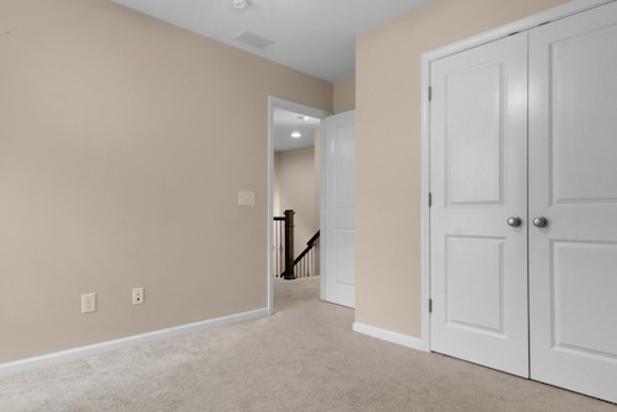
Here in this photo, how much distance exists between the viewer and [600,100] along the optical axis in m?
1.99

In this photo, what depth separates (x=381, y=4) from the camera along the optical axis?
2751 millimetres

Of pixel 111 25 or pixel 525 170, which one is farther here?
pixel 111 25

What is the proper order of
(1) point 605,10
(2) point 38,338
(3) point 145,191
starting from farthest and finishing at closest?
(3) point 145,191
(2) point 38,338
(1) point 605,10

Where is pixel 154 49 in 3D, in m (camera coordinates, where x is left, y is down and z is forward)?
(1.22, -1.24, 2.95)

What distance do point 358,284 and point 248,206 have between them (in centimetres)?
126

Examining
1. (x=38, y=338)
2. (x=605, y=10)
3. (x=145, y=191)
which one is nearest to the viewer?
(x=605, y=10)

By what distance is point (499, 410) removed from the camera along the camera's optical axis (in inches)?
74.2

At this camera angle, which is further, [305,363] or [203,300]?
[203,300]

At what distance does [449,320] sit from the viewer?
2595 millimetres

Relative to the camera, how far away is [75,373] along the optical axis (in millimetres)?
2294

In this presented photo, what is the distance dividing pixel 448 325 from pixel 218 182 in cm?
218

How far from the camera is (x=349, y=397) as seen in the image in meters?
2.00

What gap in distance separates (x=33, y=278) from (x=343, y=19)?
287 centimetres

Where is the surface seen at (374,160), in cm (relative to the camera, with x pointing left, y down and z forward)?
(-54, -37, 309)

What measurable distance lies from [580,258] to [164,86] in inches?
121

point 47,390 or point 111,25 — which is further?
point 111,25

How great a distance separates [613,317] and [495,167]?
1004 mm

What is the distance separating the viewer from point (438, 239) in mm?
2657

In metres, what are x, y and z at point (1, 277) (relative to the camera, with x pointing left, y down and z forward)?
(1.85, 0.43, 2.25)

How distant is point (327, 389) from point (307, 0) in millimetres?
2582

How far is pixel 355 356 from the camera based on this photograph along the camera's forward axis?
102 inches

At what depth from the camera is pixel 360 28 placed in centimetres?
313
